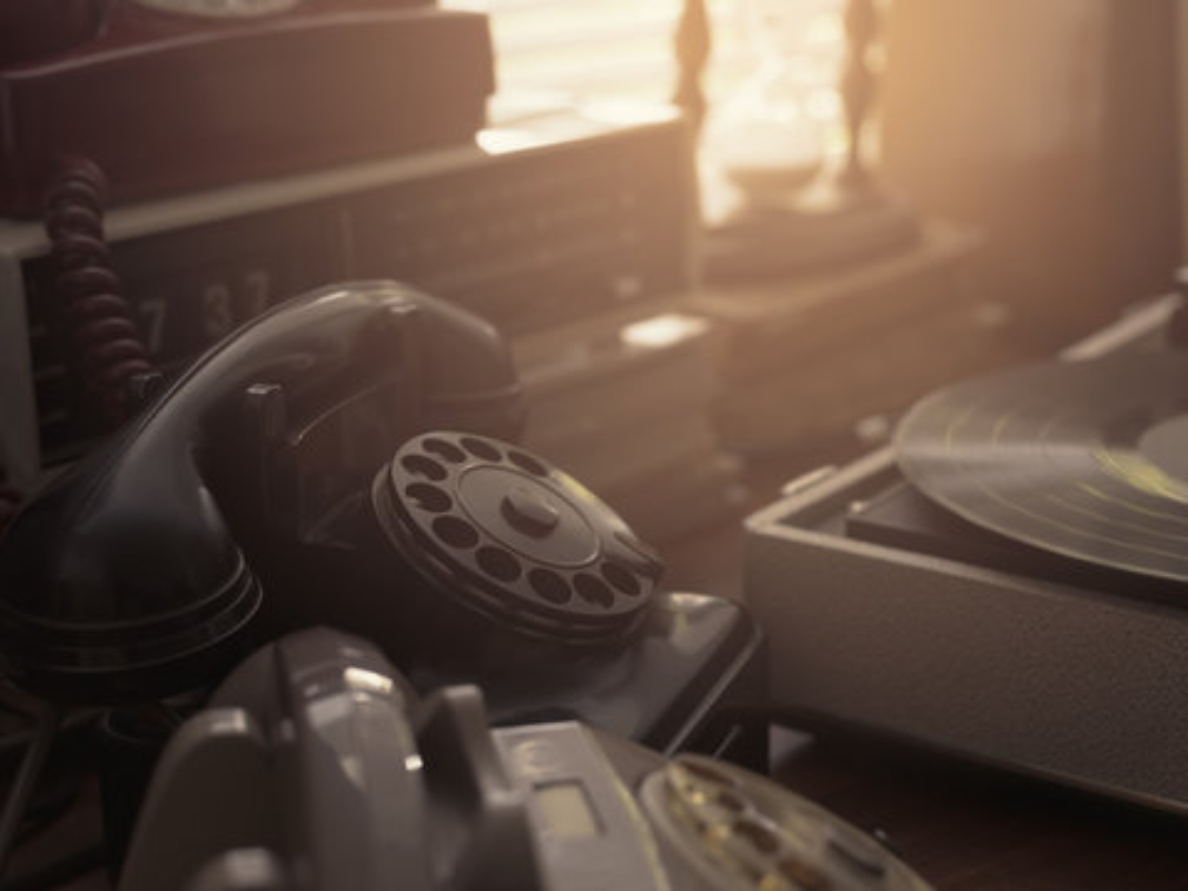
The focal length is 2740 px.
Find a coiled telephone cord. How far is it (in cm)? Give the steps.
Location: (92, 293)
Endpoints: (65, 162), (120, 421)
Apparent span = sqrt((120 - 65)^2 + (421 - 162)^2) = 265 px
Actual span ≈ 10.5 cm
Depth = focal length * actual span / apparent span = 2740 * 10.5 / 265 = 108.6 cm
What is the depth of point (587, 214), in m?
1.31
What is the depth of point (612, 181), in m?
1.32
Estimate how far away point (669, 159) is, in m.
1.35
